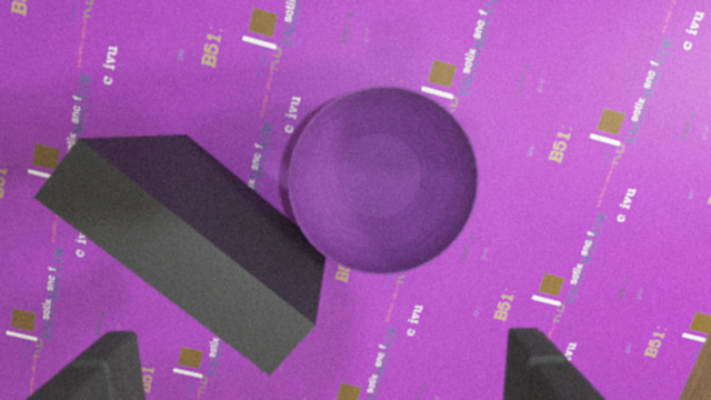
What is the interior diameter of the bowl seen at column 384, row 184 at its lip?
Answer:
166 mm
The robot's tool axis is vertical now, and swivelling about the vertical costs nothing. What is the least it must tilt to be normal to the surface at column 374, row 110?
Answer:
44°
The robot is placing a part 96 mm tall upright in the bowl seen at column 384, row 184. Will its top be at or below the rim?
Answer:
no
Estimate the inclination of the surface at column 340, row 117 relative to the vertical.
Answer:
38°
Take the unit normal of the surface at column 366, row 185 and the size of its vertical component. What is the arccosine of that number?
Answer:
0°
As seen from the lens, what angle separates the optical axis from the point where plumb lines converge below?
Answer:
10°
